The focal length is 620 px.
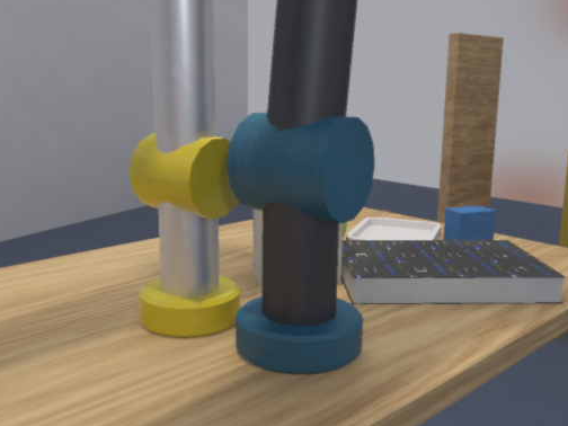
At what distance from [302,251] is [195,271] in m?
0.13

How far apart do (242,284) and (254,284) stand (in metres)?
0.01

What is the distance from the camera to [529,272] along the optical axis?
2.328ft

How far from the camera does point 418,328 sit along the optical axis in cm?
62.5

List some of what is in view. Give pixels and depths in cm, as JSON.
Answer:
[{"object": "block", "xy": [469, 223], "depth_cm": 91.1}, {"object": "book", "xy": [445, 273], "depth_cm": 70.2}]

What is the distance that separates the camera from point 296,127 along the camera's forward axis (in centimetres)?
50.5

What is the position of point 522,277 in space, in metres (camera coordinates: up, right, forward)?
(-0.072, 0.265, 0.692)

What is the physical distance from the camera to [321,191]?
0.48 metres

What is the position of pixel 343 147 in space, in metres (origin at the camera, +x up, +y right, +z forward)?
(0.053, 0.048, 0.500)

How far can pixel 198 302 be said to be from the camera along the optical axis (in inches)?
23.27

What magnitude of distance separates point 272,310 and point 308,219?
9.1cm

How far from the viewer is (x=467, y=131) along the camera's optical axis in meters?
2.63

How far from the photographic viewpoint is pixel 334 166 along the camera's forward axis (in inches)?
19.38

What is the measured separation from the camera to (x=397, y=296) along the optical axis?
2.268ft
